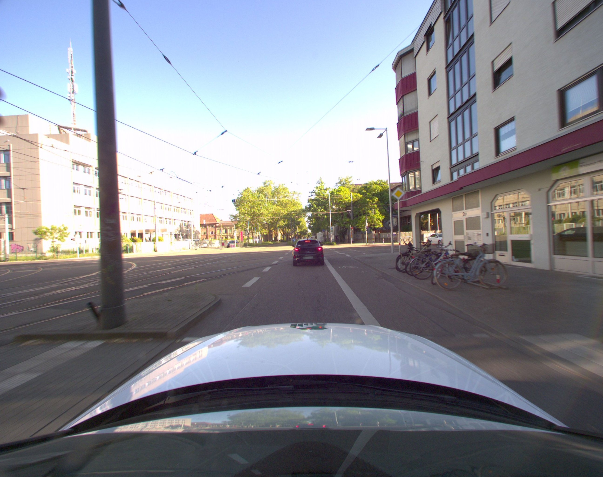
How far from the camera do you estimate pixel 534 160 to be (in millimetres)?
6715

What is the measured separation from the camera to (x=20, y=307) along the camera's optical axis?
584cm

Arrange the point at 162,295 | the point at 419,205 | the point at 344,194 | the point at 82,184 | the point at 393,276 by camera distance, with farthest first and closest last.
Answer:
the point at 82,184, the point at 344,194, the point at 419,205, the point at 393,276, the point at 162,295

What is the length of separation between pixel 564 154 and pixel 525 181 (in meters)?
2.32

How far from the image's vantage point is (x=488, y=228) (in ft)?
33.2

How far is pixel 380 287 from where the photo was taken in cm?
659

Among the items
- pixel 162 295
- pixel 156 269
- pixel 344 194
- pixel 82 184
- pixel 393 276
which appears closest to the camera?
pixel 162 295

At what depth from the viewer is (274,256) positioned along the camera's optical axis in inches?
781

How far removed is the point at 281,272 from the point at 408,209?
13.5 meters

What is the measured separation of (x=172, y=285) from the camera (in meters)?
7.88

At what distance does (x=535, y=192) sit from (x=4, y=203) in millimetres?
70233

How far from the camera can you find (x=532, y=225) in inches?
318

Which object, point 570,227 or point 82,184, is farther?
point 82,184

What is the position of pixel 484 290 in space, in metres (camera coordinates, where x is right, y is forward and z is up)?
(4.29, 5.41, -1.27)

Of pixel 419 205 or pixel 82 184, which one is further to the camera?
pixel 82 184

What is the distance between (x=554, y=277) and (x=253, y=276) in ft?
31.2

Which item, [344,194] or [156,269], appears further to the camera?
[344,194]

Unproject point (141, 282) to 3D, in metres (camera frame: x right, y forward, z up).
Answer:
(-6.49, 8.92, -1.75)

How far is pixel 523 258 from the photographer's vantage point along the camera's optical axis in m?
10.0

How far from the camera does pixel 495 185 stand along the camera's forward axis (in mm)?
9639

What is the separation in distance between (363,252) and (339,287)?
13.7m

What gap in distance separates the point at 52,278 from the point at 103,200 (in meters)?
12.5

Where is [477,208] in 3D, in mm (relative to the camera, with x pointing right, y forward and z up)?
(8105, 10662, 1342)
